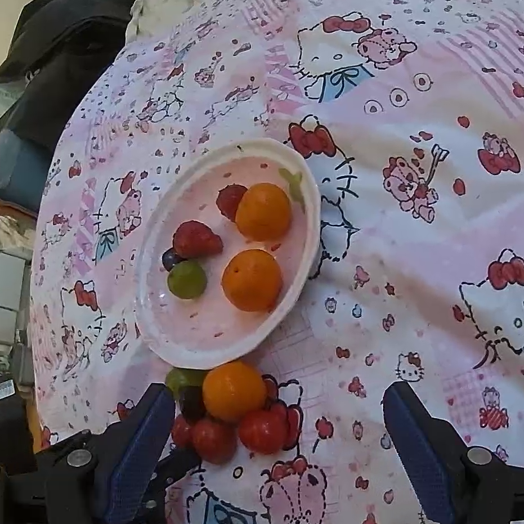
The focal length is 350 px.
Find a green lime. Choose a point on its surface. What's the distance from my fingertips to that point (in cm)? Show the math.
Where the fingertips would meet: at (281, 392), depth: about 12.9 cm
Green lime: at (187, 280), depth: about 28.3 cm
Ahead = object depth - fingertip depth = 28.3 - 12.9 = 15.4 cm
Right of the fingertips: about -7.7 cm
Down from the fingertips: about -5.1 cm
Straight-line distance = sqrt(ahead^2 + right^2 + down^2) = sqrt(15.4^2 + (-7.7)^2 + (-5.1)^2) = 18.0 cm
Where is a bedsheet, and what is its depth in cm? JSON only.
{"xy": [510, 109], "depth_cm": 16.0}
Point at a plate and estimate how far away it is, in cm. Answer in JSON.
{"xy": [203, 332], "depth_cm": 27.9}
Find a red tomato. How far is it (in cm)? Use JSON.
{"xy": [213, 437], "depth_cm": 21.7}
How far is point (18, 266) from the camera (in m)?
2.201
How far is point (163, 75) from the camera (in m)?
0.469
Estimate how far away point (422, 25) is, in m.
0.210
